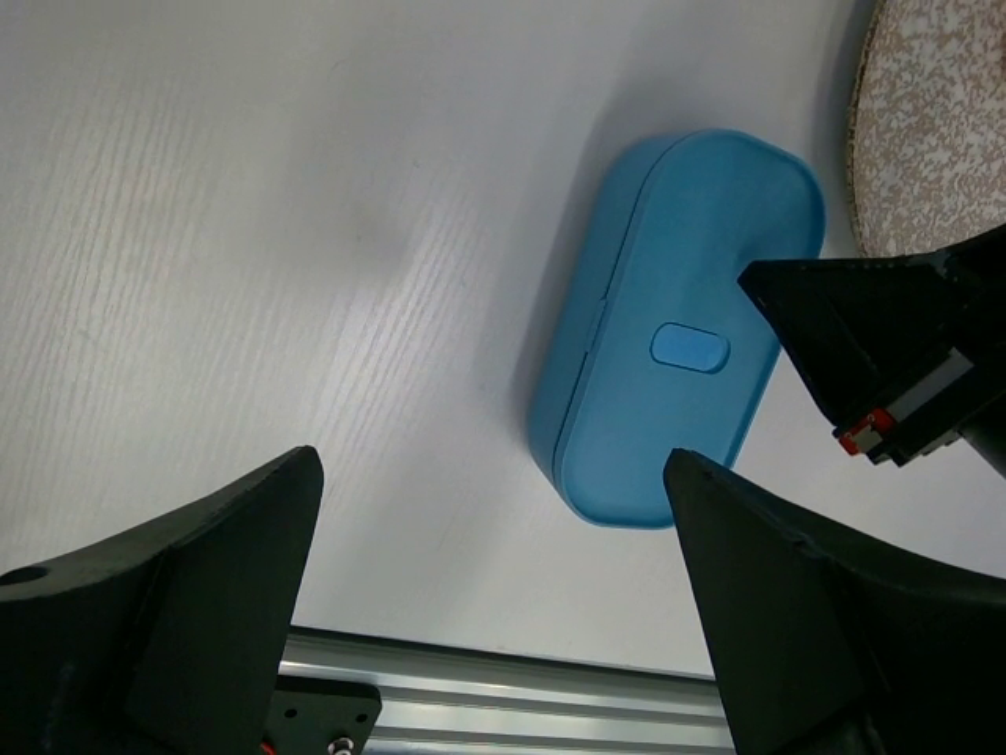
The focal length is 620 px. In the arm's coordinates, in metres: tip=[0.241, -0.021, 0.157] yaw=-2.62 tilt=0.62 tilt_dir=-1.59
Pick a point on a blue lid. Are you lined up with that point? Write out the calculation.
Blue lid: at (682, 353)
Where the gripper would land if lowered vertically: (390, 320)
Offset right in the image ≈ 0.126 m
Offset up in the image ≈ -0.013 m
Image right, in the arm's axes = (cos(yaw), sin(yaw)) = (cos(-2.62), sin(-2.62)) = (-0.867, -0.498)
Image up, in the arm's axes = (-sin(yaw), cos(yaw)) = (0.498, -0.867)
Move = offset right × image right + offset up × image up = 0.126 × (-0.867, -0.498) + (-0.013) × (0.498, -0.867) = (-0.116, -0.051) m
Goal = tip + move = (0.241, -0.021) + (-0.116, -0.051) = (0.125, -0.072) m
Length of the move = √((-0.116)² + (-0.051)²) = 0.127 m
Lined up (within 0.02 m)? 0.127 ≥ 0.02, so no
